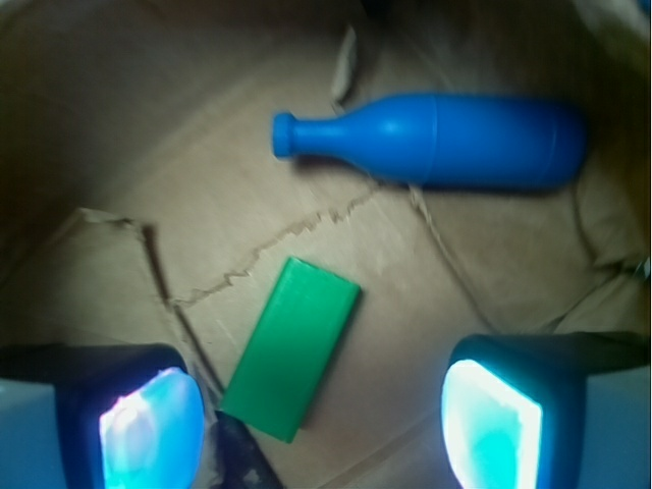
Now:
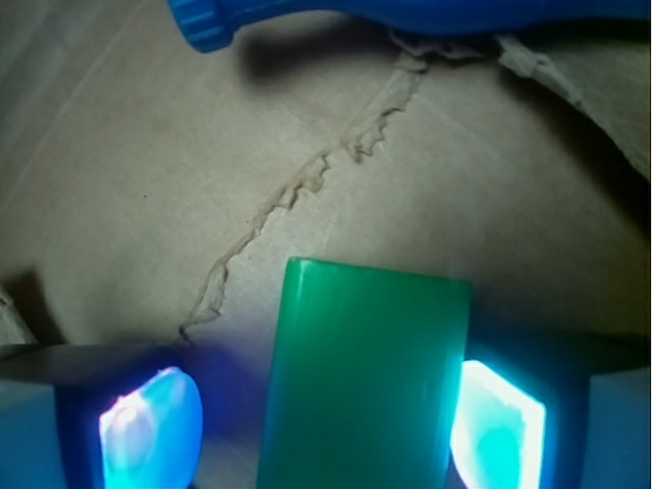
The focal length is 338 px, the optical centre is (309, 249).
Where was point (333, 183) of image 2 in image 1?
[320, 228]
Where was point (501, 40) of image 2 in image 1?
[411, 186]
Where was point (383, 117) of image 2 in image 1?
[352, 205]
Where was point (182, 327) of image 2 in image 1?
[228, 275]
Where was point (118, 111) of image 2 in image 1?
[224, 159]
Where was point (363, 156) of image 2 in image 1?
[337, 219]
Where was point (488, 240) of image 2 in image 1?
[383, 275]
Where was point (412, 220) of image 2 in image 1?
[351, 256]
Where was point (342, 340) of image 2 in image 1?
[302, 294]
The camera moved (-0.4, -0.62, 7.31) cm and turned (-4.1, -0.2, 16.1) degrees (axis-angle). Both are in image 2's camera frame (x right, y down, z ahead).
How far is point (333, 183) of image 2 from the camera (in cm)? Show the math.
Same point in image 1: (320, 228)
Lens distortion: small
Without the rotation = (320, 228) rotated by (4.1, 0.2, -16.1) degrees = (312, 201)
Disparity in x = 312 - 333 = -21 px
Pixels from centre = 312 - 309 = 3 px
Depth = (focal length × move right - pixels from centre × move ahead) / disparity = (338 × (-0.4) - 3 × 7.31) / (-21) = (-135.2 - 21.93) / (-21) = -157.13 / (-21) = 7.5 cm
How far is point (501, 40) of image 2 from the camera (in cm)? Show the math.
Same point in image 1: (411, 186)
Lens distortion: too large to triangulate
Estimated depth ≈ 5.8 cm
